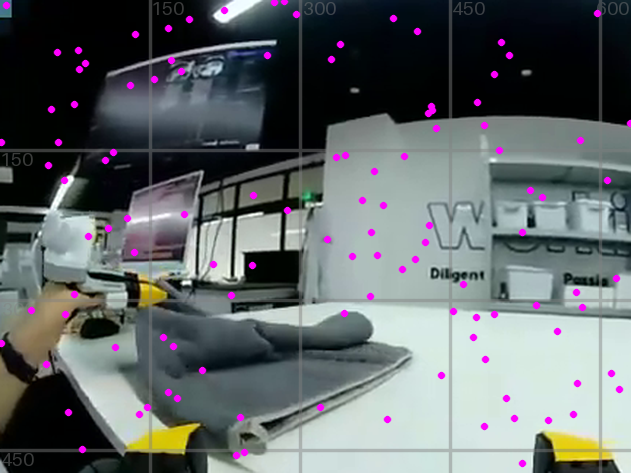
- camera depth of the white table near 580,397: 212 mm.
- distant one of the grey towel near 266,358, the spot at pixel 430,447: The grey towel near 266,358.
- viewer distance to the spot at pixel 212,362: 330 mm.
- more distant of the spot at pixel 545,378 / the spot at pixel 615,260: The spot at pixel 615,260.
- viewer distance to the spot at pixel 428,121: 3030 mm.
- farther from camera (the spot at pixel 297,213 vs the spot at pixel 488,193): The spot at pixel 297,213.
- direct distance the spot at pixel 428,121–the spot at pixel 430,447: 3367 mm.
